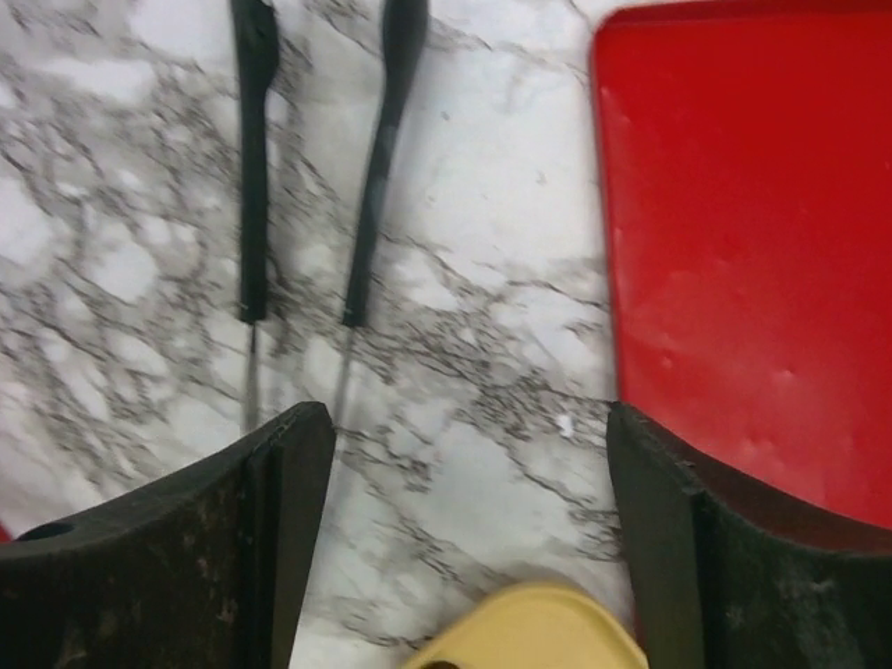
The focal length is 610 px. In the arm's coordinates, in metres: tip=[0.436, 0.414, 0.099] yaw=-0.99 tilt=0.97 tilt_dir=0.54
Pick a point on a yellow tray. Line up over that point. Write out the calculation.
Yellow tray: pixel (540, 626)
Going straight down, the gripper lands at: (462, 409)
Gap right in the picture ≈ 0.028 m
Gap up in the picture ≈ -0.079 m
Picture right, in the arm's axes = (cos(yaw), sin(yaw)) = (cos(-0.99), sin(-0.99)) = (0.549, -0.836)
Picture up, in the arm's axes = (-sin(yaw), cos(yaw)) = (0.836, 0.549)
Move = gap right * picture right + gap up * picture up = 0.028 * (0.549, -0.836) + (-0.079) * (0.836, 0.549) = (-0.051, -0.067) m
Target = tip + move = (0.436, 0.414) + (-0.051, -0.067) = (0.385, 0.347) m
Distance to move = sqrt((-0.051)^2 + (-0.067)^2) = 0.084 m
Lined up to begin with (within 0.02 m)? 0.084 >= 0.02, so no
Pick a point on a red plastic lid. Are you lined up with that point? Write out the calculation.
Red plastic lid: pixel (839, 142)
Going straight down, the gripper lands at: (462, 409)
Gap right in the picture ≈ 0.148 m
Gap up in the picture ≈ 0.102 m
Picture right, in the arm's axes = (cos(yaw), sin(yaw)) = (cos(-0.99), sin(-0.99)) = (0.549, -0.836)
Picture up, in the arm's axes = (-sin(yaw), cos(yaw)) = (0.836, 0.549)
Move = gap right * picture right + gap up * picture up = 0.148 * (0.549, -0.836) + 0.102 * (0.836, 0.549) = (0.167, -0.068) m
Target = tip + move = (0.436, 0.414) + (0.167, -0.068) = (0.603, 0.346) m
Distance to move = sqrt(0.167^2 + (-0.068)^2) = 0.180 m
Lined up (within 0.02 m)? 0.180 >= 0.02, so no
